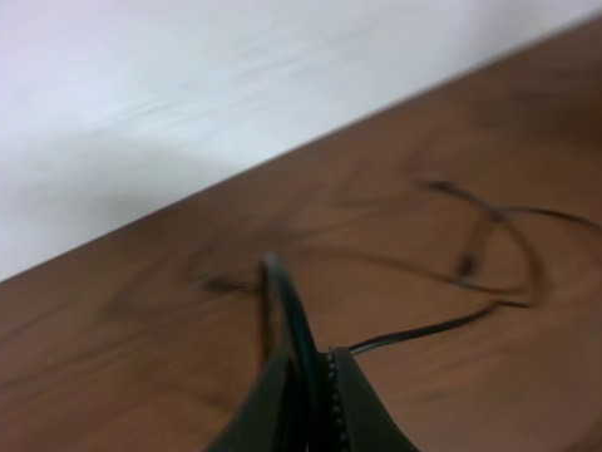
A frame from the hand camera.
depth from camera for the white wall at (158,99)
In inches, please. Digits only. 15.8
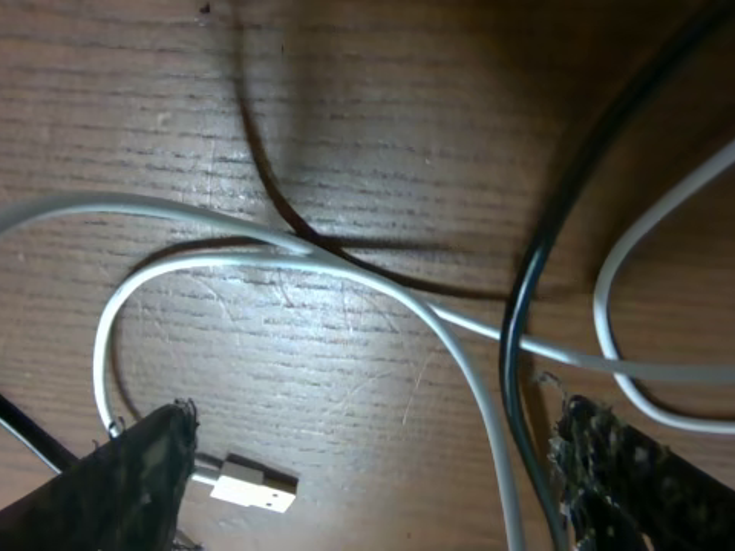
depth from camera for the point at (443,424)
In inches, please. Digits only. 5.7
